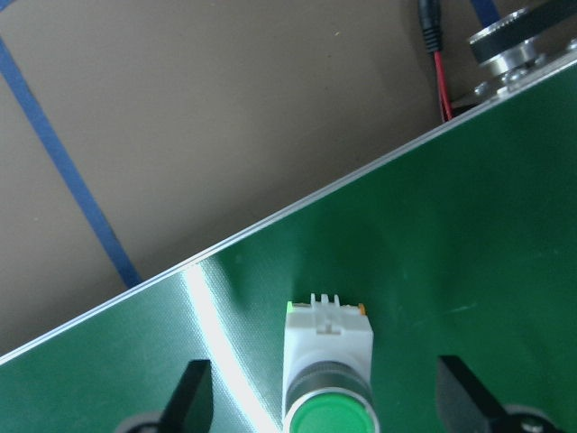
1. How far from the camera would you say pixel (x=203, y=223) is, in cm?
approximately 24.6 centimeters
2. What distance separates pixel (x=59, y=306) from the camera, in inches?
approximately 10.2 inches
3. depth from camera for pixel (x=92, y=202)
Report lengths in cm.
approximately 24.8 centimeters
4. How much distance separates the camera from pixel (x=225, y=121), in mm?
approximately 237 millimeters
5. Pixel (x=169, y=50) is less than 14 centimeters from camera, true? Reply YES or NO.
NO
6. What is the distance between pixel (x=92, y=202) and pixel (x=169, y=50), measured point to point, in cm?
approximately 9.9 centimeters
